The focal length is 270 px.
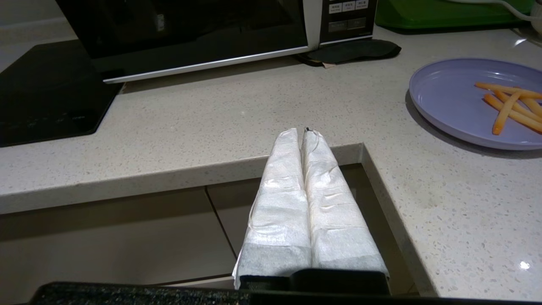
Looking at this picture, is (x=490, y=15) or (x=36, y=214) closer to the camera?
(x=36, y=214)

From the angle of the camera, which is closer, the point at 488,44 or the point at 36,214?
the point at 36,214

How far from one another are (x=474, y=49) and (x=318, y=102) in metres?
0.31

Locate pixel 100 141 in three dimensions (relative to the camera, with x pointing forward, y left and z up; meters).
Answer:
(0.410, 0.260, 0.016)

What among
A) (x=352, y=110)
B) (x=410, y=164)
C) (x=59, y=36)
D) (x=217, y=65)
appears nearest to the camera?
(x=410, y=164)

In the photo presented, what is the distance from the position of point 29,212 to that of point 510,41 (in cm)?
81.6

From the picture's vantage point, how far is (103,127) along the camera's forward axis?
43.4 cm

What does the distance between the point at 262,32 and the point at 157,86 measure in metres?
0.22

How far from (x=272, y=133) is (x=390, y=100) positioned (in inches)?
7.05

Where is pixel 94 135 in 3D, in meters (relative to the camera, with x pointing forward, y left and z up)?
(0.422, 0.278, 0.026)

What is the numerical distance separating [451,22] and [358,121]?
34.1 cm

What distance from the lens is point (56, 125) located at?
0.45 metres

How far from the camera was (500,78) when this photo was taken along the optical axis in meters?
0.39

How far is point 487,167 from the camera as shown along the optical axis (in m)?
0.30

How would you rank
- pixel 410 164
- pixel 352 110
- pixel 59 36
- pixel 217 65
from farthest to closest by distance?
pixel 59 36 → pixel 217 65 → pixel 352 110 → pixel 410 164

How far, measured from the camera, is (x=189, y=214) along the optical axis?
42.0 cm

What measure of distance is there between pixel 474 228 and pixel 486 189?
5.6 centimetres

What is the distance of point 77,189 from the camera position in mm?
357

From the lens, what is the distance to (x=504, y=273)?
22.6cm

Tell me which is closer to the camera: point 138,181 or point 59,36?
point 138,181

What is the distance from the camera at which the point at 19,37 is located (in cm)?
77.0

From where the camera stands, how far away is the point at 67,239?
0.43 m

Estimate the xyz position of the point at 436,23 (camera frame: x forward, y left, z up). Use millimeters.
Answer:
(524, -318, 249)
